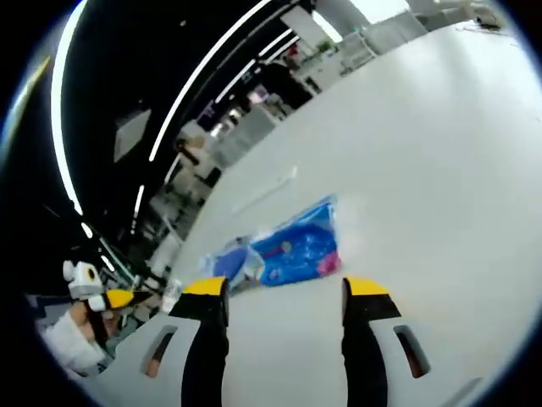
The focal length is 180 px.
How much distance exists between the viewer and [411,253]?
0.125 metres

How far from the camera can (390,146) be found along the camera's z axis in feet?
0.736

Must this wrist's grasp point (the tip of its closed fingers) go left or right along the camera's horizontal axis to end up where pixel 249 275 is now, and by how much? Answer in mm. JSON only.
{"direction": "left", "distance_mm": 57}

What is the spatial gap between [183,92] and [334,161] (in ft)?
14.739

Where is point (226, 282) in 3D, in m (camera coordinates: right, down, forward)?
(-0.033, 0.051, 0.097)

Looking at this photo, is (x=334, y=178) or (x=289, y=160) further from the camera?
(x=289, y=160)

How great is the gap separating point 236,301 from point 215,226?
365 mm

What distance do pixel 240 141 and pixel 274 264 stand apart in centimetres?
100.6

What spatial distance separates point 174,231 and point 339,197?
1.686 metres

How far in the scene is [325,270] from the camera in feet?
0.593

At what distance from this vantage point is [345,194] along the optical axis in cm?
23.9

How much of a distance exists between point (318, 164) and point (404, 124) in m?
0.183

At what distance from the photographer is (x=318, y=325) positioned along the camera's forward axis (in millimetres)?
145

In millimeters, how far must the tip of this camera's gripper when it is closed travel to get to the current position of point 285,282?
99

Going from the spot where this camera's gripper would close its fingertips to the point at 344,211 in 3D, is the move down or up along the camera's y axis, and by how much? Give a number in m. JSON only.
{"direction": "up", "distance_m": 0.039}

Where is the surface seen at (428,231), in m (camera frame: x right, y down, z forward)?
(0.136, 0.031, 0.122)

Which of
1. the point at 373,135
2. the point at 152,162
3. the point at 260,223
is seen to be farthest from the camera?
the point at 152,162

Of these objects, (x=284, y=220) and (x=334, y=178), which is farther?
(x=284, y=220)

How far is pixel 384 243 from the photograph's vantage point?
154mm

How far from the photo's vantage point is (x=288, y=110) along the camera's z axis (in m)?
2.725

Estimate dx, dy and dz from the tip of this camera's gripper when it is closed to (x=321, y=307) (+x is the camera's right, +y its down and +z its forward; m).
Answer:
(0.030, 0.057, 0.030)

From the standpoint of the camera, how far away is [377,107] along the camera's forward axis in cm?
31.3

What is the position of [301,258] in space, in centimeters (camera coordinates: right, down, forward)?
(2.5, 7.3, 21.0)

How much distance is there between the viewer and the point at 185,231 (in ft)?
14.848

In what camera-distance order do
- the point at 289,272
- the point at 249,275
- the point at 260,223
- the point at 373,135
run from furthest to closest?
the point at 260,223 → the point at 373,135 → the point at 249,275 → the point at 289,272

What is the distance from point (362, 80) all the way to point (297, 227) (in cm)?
57.5

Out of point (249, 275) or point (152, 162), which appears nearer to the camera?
point (249, 275)
